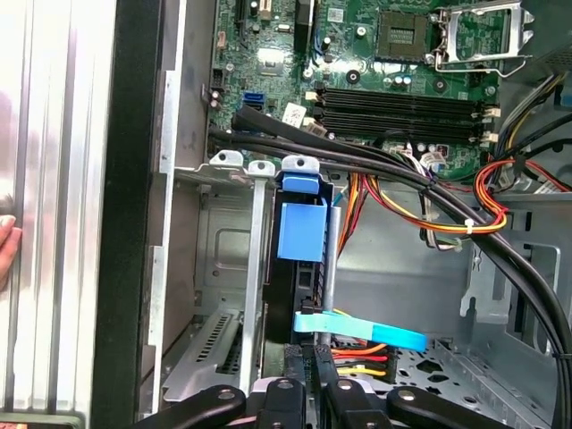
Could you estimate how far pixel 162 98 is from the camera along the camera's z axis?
0.497 ft

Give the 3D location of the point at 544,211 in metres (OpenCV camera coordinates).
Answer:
(0.177, -0.005, 0.239)

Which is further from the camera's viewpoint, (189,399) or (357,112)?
(357,112)

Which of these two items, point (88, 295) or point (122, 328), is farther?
point (88, 295)

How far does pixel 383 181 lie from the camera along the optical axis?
321 millimetres

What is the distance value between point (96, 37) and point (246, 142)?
194mm

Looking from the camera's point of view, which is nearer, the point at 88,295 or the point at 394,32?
the point at 394,32

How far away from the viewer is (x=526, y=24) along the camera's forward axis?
0.278m

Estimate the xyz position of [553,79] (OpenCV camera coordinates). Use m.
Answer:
(0.223, -0.116, 0.291)

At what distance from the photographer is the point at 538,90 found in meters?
0.294

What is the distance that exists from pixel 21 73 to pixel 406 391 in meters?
0.394

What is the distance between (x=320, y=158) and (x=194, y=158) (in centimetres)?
10.3

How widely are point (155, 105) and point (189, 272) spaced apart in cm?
17.4

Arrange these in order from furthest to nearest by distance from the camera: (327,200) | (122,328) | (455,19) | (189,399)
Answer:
(455,19)
(327,200)
(122,328)
(189,399)

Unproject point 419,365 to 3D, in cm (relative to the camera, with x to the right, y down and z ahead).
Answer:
(10.6, 11.8, 28.0)

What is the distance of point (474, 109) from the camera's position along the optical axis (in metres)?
0.299

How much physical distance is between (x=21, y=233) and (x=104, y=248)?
9.41 inches

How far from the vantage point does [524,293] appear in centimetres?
20.7

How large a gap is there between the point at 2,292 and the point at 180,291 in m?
0.194

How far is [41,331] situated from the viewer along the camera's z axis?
32.7 centimetres

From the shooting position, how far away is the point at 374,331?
160 mm

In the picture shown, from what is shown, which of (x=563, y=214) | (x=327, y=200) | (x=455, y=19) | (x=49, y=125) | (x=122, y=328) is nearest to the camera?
(x=122, y=328)

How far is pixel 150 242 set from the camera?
0.153 metres
